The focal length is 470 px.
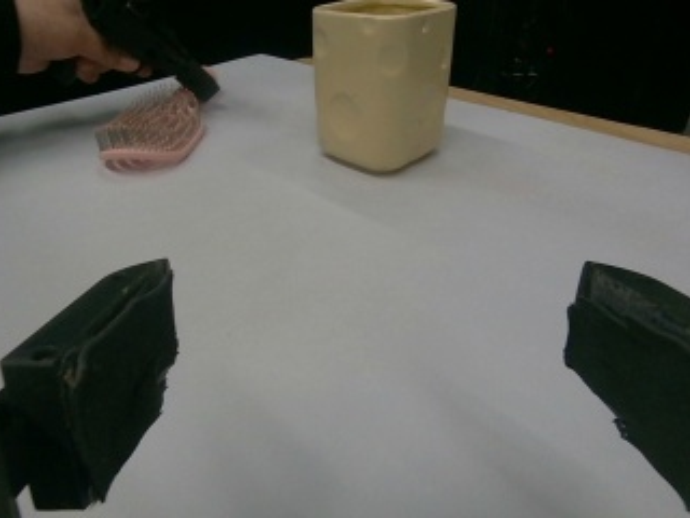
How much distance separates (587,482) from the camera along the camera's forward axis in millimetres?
164

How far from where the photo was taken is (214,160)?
1.266 feet

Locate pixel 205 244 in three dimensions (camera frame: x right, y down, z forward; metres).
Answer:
(-0.086, -0.009, 0.286)

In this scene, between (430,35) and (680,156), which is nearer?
(430,35)

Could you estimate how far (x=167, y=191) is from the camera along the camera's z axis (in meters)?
0.345

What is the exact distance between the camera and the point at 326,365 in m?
0.207

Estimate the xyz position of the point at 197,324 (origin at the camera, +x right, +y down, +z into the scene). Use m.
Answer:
(-0.073, 0.033, 0.229)

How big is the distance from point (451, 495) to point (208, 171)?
295mm

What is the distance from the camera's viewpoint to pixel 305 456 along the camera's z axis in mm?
172

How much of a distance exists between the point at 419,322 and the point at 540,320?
2.26 inches

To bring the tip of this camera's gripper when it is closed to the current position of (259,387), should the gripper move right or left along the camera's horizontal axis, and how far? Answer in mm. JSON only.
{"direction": "left", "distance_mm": 40}

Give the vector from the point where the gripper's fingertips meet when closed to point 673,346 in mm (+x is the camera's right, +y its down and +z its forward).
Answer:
(44, 6, -44)

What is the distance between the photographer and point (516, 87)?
1777mm

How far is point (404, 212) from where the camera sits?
1.024 feet

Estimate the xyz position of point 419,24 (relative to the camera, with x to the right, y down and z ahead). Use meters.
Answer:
(0.047, -0.149, 0.300)

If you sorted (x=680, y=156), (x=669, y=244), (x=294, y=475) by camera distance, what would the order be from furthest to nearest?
(x=680, y=156), (x=669, y=244), (x=294, y=475)

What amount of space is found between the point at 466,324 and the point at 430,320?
0.017 meters

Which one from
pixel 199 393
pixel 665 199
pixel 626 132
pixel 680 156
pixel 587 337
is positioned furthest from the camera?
pixel 626 132

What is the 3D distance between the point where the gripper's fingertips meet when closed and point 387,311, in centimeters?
12.5

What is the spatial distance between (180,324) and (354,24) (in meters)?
0.215

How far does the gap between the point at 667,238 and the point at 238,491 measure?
0.275m

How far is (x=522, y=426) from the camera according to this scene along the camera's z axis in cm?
18.2

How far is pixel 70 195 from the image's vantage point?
0.341m

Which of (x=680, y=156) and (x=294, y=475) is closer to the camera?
(x=294, y=475)

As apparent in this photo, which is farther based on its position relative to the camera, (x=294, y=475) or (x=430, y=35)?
(x=430, y=35)

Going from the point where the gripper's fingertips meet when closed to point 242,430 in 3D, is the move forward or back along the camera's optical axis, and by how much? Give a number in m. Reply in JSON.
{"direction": "forward", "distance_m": 0.068}

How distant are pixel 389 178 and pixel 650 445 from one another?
0.292 metres
